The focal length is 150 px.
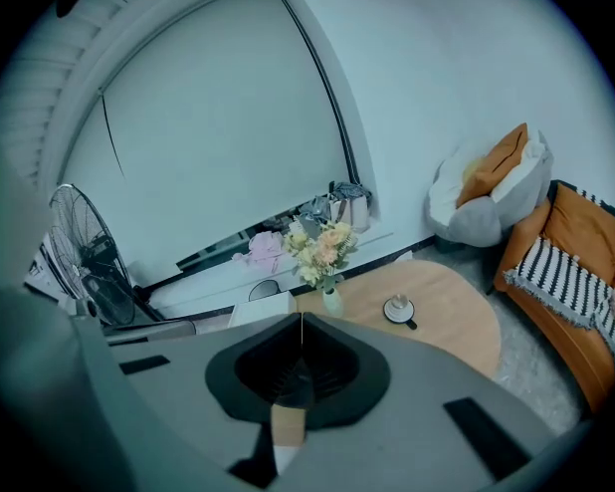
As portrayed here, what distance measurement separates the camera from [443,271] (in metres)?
0.410

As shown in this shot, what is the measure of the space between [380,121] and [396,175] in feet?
1.062

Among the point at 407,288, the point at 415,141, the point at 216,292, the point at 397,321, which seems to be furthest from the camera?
the point at 216,292

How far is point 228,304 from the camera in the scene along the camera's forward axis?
1092 millimetres

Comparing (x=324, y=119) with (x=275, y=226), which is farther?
(x=275, y=226)

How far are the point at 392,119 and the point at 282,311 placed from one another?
1.065 m

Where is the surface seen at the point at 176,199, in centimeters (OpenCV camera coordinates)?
(-93.0, -33.0, 84.2)

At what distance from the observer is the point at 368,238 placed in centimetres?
93.7

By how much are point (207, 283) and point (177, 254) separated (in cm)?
36.0

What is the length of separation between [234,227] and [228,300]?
0.573 metres

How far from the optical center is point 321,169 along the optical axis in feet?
3.114

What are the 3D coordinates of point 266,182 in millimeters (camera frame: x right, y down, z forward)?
(-271, -417, 927)

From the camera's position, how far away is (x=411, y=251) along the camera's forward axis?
1044 mm

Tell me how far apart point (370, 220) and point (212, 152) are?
1.118 meters

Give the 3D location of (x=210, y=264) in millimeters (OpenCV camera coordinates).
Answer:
(-885, 168, 1225)

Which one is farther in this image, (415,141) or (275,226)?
(275,226)

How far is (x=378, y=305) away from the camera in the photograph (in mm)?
424

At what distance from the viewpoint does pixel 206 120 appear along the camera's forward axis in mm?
658

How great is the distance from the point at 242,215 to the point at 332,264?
88.0 centimetres

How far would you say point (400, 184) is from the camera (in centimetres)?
79.7

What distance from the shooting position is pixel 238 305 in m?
0.530

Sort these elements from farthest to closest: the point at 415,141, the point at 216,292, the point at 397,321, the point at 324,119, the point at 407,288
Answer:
1. the point at 216,292
2. the point at 324,119
3. the point at 415,141
4. the point at 407,288
5. the point at 397,321

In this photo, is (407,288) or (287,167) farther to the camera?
(287,167)
